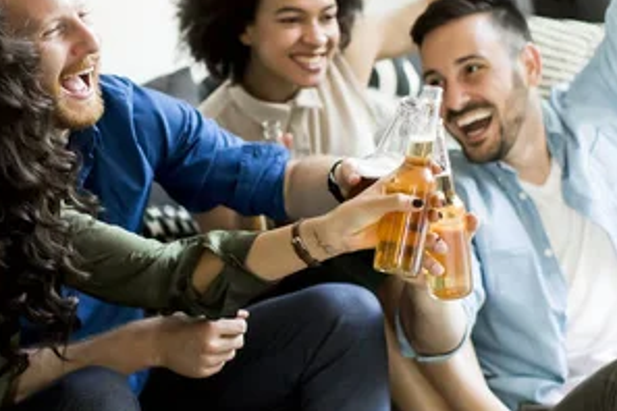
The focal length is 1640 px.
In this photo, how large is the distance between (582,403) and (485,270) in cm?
30

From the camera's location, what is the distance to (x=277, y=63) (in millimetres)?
2907

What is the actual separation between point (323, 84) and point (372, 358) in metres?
0.81

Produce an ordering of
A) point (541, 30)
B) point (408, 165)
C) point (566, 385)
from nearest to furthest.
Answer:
point (408, 165)
point (566, 385)
point (541, 30)

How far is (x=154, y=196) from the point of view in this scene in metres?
2.89

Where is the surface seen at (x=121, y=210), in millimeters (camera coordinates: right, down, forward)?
(-285, 8, 2489)

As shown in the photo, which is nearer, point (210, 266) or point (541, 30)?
point (210, 266)

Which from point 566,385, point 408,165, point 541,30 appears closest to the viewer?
point 408,165

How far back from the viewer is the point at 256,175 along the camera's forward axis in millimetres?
2516

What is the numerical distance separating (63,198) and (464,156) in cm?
72

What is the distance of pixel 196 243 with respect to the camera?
226 centimetres

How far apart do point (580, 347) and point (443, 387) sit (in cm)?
30

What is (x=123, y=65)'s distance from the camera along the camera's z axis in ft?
11.7

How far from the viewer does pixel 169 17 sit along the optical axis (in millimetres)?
3673

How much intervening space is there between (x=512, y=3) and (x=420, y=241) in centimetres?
69

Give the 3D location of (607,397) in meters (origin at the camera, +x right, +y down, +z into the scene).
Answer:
(0.42, 0.27, 2.33)

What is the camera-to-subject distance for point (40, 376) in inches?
89.6

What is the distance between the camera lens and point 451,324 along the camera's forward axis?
2355 millimetres

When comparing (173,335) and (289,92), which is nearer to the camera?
(173,335)

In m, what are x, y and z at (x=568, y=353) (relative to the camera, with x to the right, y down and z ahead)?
(0.41, 0.23, 2.62)

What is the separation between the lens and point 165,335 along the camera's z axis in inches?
89.5

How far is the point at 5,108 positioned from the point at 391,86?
1.44 metres

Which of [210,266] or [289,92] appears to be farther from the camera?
[289,92]
